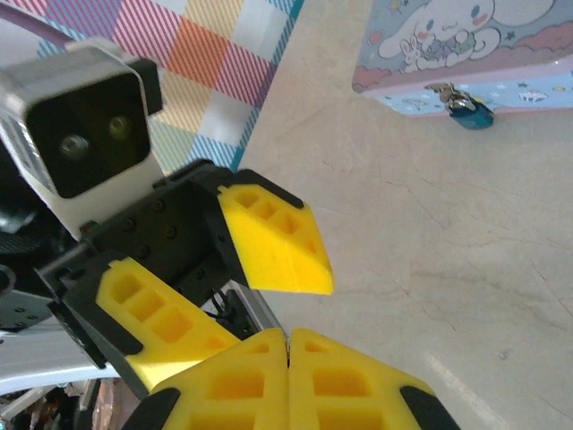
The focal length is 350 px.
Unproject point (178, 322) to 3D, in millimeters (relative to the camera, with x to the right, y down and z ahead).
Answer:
(-34, 34, 114)

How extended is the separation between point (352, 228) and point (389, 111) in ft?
0.438

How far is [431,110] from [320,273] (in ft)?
0.802

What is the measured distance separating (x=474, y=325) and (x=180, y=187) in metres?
0.241

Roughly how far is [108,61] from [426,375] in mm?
310

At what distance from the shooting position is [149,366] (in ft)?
0.336

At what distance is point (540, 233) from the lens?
0.800 feet

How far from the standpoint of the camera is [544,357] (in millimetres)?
228

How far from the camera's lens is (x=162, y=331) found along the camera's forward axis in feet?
0.367

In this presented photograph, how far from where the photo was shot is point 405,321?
31.7 centimetres

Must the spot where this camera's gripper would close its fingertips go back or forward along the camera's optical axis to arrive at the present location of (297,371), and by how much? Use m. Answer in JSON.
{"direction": "back", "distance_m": 0.024}

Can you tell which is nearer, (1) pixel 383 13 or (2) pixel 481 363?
(2) pixel 481 363

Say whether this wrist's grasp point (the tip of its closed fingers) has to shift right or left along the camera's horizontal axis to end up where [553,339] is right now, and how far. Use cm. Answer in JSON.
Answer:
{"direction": "right", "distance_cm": 17.5}

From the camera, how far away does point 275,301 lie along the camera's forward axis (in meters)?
0.484

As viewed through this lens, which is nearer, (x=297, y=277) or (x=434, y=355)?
(x=297, y=277)

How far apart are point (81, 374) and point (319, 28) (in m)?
0.551

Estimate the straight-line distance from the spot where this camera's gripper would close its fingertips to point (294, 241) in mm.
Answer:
57

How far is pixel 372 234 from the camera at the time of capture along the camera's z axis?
0.366 meters

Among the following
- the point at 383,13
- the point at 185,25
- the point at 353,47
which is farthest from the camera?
the point at 185,25

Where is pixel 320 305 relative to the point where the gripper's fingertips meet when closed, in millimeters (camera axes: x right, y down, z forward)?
(44, 68, 317)

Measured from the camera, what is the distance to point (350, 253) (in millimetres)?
387

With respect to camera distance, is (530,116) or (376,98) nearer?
(530,116)

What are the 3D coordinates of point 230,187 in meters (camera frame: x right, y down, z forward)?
(-0.024, -0.013, 0.165)

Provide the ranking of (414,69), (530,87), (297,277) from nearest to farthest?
(297,277), (530,87), (414,69)

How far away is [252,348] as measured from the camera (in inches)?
3.12

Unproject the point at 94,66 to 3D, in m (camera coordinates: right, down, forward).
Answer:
(-0.065, -0.052, 0.121)

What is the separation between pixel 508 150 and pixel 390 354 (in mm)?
200
